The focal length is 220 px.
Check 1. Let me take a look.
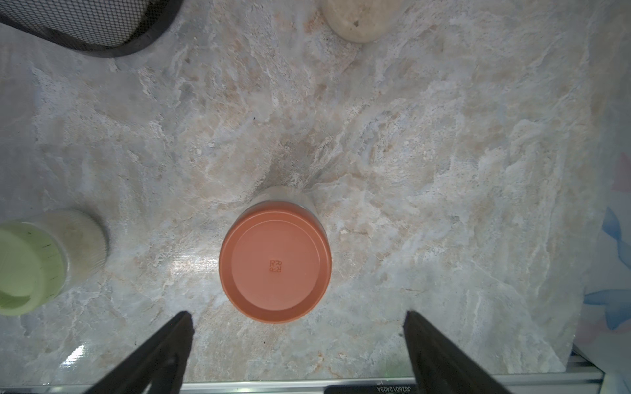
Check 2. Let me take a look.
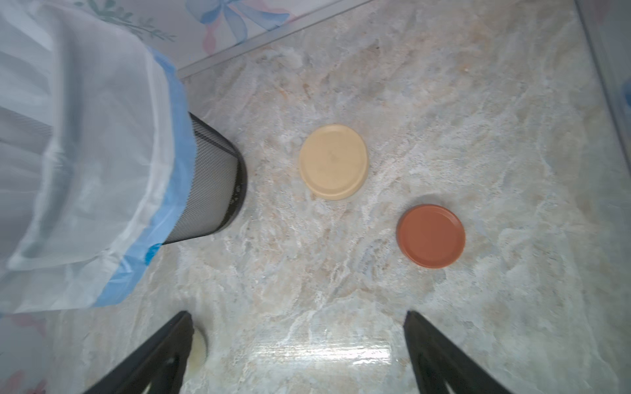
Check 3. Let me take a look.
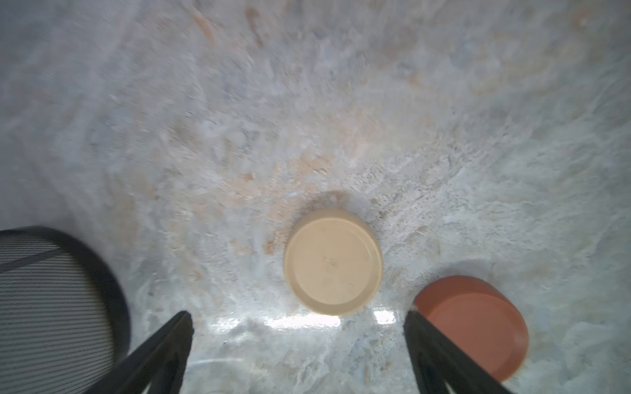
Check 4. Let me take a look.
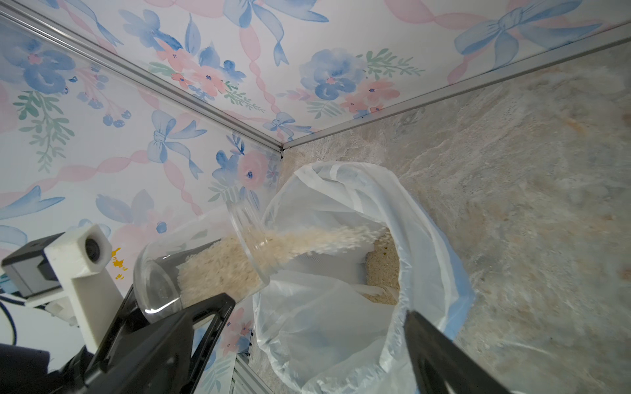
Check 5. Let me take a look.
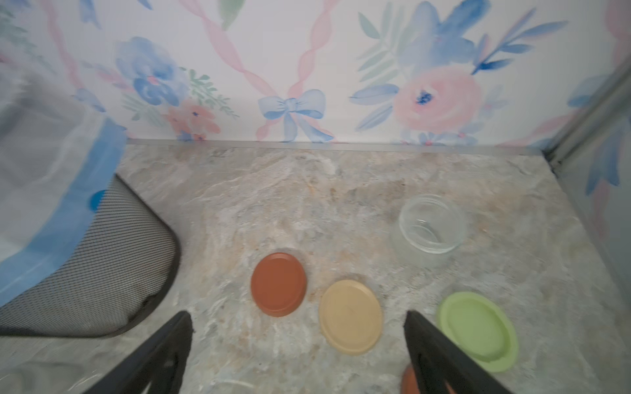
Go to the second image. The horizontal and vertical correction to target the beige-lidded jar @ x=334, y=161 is 1.4 in to the right and 0.3 in up.
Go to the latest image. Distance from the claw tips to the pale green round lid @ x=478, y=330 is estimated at 11.5 in.
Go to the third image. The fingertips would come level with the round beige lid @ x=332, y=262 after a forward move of 3.1 in.
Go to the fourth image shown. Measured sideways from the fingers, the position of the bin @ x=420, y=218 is 4.6 in to the right.
